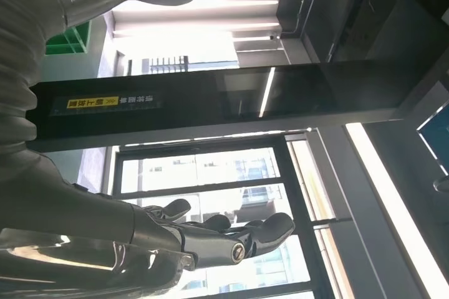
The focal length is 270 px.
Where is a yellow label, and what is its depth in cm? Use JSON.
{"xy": [96, 102], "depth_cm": 46.0}
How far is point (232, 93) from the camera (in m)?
0.490
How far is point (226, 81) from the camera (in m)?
0.503
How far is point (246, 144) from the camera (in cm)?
309.0
